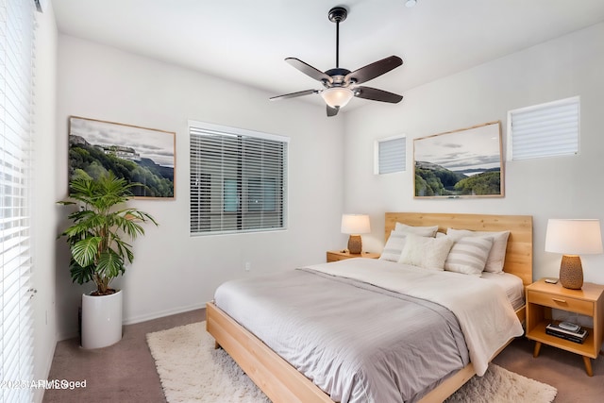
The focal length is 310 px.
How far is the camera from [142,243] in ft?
10.7

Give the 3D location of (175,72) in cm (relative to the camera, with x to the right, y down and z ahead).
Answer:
(-144, -147, 347)

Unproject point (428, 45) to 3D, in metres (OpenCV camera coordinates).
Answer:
(1.24, -1.52, 2.99)

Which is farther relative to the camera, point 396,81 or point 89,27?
point 396,81

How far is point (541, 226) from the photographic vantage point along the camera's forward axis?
9.71ft

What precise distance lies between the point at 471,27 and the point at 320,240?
3252 mm

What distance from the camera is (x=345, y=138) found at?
505 centimetres

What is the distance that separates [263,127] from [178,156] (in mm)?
1228

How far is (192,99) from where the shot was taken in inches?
142

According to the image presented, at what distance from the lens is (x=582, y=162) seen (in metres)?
2.72

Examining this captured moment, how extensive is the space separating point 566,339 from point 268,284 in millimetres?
2421

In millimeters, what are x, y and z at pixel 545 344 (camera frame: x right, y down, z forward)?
(2119, 1246, 2658)

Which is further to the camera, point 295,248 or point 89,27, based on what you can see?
point 295,248

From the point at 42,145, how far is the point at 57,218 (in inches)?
32.0

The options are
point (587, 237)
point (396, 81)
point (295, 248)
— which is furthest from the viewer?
point (295, 248)

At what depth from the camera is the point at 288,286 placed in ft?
8.17

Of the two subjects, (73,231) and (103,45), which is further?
(103,45)

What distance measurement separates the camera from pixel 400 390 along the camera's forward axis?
146 cm

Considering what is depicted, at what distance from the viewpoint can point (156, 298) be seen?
10.9ft

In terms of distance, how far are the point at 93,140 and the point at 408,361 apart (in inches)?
128

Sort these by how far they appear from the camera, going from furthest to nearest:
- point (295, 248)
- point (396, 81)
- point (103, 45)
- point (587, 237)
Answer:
point (295, 248) → point (396, 81) → point (103, 45) → point (587, 237)

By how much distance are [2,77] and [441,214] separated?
3841 millimetres

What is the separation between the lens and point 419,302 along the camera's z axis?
2.09 metres
